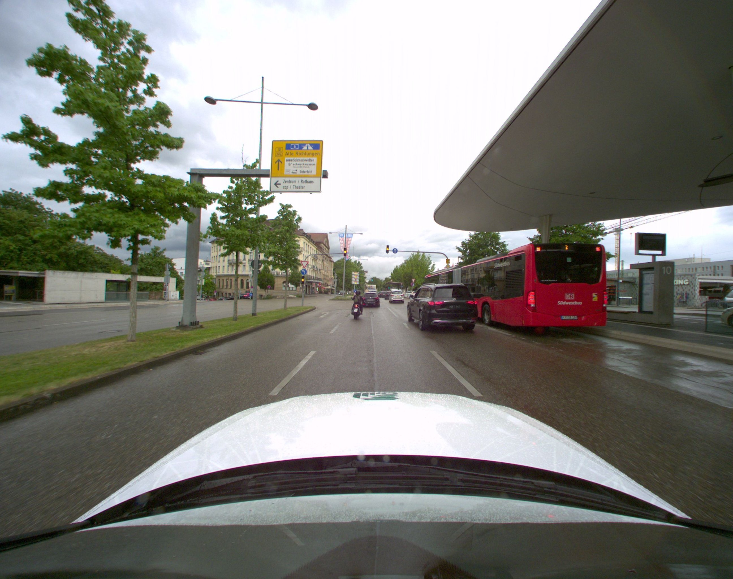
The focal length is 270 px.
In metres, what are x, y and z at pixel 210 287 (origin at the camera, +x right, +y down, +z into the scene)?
(-46.74, 0.03, 79.46)

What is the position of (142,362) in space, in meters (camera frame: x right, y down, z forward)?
(-4.55, 1.46, 5.44)

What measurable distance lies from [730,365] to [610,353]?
73.3 inches

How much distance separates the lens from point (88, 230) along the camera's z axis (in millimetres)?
6994

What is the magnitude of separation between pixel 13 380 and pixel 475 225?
1010 inches

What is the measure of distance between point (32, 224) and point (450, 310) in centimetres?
4661

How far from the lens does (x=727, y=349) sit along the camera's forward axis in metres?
5.93

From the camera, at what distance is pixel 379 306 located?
25946 millimetres

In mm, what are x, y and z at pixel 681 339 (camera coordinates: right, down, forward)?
(7975, 1309, 7049)

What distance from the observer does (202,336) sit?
8725 mm

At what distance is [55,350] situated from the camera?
733 centimetres

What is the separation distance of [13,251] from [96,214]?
3728 cm

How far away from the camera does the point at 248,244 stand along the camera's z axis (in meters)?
13.0

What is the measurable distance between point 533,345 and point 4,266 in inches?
1838

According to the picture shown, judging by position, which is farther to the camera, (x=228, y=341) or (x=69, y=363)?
(x=228, y=341)

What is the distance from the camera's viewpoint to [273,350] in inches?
278

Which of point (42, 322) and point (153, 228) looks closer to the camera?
point (153, 228)

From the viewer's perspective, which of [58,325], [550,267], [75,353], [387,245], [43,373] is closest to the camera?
[43,373]

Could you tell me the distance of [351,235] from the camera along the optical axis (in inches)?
1996

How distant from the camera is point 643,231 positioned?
1152 cm

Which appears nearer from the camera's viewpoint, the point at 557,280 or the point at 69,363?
the point at 69,363

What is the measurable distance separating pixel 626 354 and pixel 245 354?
8.87m

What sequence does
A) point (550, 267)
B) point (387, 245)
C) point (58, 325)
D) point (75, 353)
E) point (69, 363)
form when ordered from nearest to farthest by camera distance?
1. point (69, 363)
2. point (75, 353)
3. point (550, 267)
4. point (58, 325)
5. point (387, 245)
